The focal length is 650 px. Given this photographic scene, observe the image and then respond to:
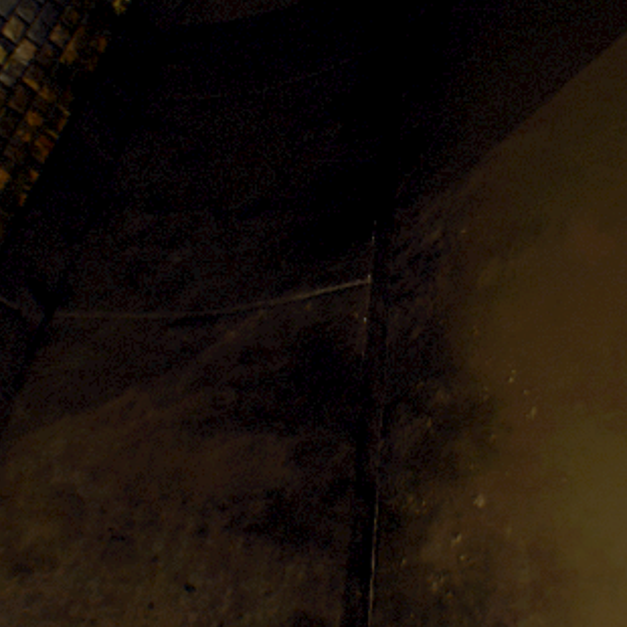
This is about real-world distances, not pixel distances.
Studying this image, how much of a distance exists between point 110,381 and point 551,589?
1632mm

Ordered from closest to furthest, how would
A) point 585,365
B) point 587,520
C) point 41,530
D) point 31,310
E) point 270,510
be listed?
1. point 587,520
2. point 585,365
3. point 270,510
4. point 41,530
5. point 31,310

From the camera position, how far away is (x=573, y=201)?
1911 millimetres

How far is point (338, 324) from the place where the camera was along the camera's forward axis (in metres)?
2.15

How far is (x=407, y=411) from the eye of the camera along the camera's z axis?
78.7 inches

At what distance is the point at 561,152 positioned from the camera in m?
2.02

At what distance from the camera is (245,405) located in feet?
7.32

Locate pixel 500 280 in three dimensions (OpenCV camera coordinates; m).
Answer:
(0.58, -0.11, 1.97)

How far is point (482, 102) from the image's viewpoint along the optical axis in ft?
7.74

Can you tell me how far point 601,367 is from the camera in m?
1.66

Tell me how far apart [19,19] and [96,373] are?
1.77 m

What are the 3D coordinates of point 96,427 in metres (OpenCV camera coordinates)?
(-0.74, 0.36, 2.44)

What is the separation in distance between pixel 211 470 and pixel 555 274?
121 cm

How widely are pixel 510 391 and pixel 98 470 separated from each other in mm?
1391

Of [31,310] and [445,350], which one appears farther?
[31,310]

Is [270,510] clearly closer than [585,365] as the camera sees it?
No

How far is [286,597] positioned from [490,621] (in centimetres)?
52

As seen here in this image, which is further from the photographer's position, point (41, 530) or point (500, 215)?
point (41, 530)

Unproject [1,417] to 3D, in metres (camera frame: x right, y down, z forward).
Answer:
(-1.12, 0.34, 2.56)

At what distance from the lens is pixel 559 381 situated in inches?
67.8

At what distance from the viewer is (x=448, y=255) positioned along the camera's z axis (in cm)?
215

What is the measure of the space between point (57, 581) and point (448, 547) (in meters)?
1.21

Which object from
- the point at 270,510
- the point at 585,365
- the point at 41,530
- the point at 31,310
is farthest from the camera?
the point at 31,310
